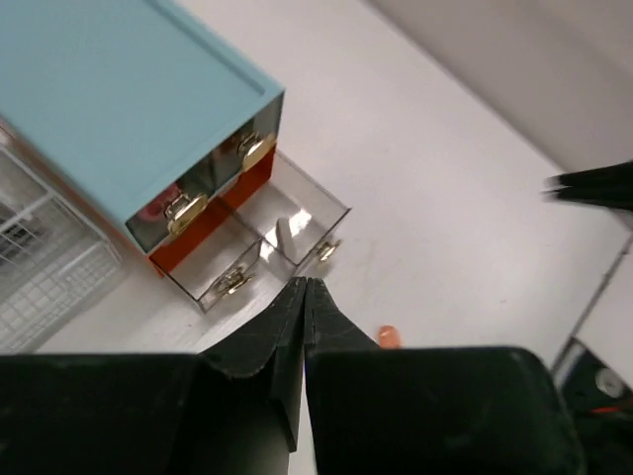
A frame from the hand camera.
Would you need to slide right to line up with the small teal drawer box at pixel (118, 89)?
No.
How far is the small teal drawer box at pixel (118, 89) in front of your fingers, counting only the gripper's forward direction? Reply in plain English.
The forward offset of the small teal drawer box at pixel (118, 89) from the gripper's fingertips along the tool axis is 18.8 centimetres.
